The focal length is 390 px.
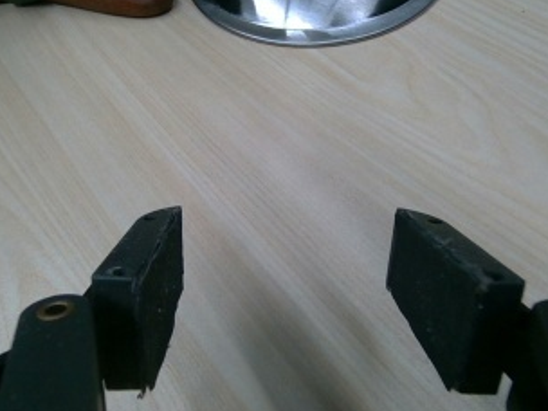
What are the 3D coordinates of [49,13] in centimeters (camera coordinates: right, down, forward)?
(-13.2, -11.3, 22.1)

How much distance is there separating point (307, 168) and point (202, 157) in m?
0.044

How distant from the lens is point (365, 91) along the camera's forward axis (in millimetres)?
177

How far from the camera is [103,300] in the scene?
63 millimetres

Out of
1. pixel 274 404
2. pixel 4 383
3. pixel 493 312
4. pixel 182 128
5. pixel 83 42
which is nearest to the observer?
pixel 4 383

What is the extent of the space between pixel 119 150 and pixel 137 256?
0.367 ft

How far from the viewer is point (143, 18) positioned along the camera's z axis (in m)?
0.212

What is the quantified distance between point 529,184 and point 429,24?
9.5 cm

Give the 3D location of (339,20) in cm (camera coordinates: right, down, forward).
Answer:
(3.2, -9.2, 19.7)

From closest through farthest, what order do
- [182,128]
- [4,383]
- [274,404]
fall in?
[4,383]
[274,404]
[182,128]

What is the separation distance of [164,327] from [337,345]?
6.6 cm

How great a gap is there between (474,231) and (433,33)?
0.106m

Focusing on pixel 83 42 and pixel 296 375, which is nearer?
pixel 296 375

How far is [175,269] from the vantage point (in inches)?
3.32

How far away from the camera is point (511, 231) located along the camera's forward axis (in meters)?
0.142

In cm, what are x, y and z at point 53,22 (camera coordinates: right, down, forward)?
(-12.7, -10.6, 21.7)

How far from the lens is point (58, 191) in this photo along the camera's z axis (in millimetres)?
158

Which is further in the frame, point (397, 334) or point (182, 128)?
point (182, 128)

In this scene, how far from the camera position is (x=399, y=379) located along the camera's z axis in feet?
0.391

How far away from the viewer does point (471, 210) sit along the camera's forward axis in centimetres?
14.6

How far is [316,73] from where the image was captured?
184 millimetres

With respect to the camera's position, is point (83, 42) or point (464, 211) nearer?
point (464, 211)

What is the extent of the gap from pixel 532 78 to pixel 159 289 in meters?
0.183
